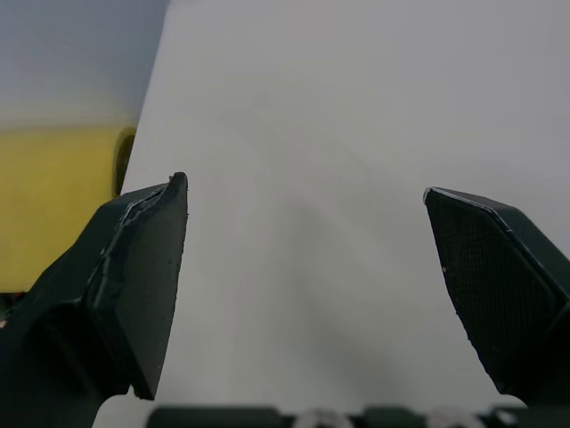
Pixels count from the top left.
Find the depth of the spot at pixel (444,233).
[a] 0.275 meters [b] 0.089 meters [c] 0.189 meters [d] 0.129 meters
b
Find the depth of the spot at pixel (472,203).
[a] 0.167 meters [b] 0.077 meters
b
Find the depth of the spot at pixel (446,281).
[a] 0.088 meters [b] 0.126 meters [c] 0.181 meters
a
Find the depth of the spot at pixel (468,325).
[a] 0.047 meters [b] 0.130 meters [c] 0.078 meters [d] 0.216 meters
c
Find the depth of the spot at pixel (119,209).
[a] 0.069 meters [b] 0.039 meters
a
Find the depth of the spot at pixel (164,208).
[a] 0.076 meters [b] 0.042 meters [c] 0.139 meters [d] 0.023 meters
a
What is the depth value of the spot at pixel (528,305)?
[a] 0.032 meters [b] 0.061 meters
b
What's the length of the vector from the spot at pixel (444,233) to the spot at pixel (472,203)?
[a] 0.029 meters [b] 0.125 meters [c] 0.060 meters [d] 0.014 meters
d
